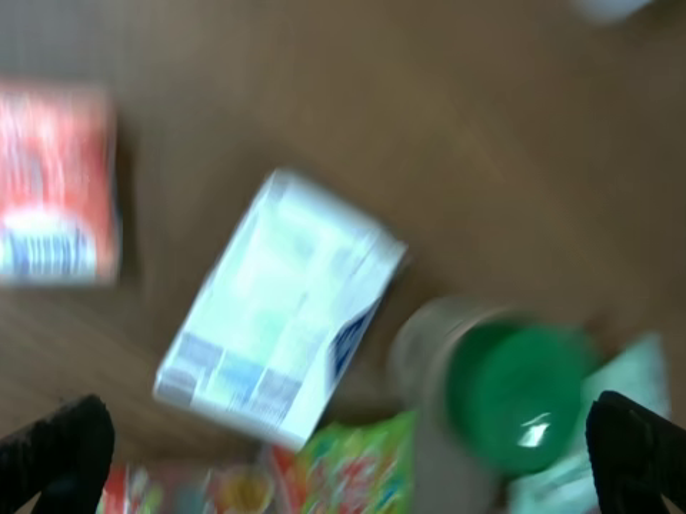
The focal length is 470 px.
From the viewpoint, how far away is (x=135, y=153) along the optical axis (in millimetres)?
206

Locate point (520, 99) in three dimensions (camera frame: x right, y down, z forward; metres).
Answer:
(0.096, -0.085, 0.248)

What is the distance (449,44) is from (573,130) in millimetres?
87

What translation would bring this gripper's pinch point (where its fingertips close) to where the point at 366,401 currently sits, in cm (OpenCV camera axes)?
(1.1, 4.2, 14.6)

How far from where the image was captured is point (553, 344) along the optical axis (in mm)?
171

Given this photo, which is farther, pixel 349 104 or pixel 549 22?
pixel 549 22

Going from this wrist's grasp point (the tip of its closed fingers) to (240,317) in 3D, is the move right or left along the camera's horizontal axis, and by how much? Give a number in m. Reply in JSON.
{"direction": "left", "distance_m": 0.045}

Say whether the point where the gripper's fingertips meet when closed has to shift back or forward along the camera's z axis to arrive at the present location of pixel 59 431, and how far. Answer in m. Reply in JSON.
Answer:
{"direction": "back", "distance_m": 0.018}

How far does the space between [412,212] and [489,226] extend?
4.6 cm

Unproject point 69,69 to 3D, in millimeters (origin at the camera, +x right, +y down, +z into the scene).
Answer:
(-116, -80, 197)

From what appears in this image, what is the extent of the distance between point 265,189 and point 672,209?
248 millimetres

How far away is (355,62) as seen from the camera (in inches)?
8.88

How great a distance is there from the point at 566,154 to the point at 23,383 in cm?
29.3

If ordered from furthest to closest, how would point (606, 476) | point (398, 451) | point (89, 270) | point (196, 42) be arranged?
point (398, 451) > point (196, 42) > point (89, 270) > point (606, 476)

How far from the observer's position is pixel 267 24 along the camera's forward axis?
215mm

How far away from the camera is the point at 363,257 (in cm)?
20.9

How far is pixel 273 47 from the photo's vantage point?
0.216 metres

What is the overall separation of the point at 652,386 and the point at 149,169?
1.036 feet

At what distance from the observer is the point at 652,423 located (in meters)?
0.078

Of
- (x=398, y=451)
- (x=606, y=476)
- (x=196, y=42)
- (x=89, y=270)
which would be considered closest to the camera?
(x=606, y=476)

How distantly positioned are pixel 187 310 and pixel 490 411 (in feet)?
0.455

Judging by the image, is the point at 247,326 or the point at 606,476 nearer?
the point at 606,476

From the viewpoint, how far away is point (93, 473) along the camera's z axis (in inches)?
3.44

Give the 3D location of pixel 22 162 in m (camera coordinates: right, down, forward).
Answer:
(-0.116, -0.034, 0.169)

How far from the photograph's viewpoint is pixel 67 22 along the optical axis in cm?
19.6

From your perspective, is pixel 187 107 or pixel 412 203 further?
pixel 412 203

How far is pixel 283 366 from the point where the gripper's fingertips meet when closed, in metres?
0.113
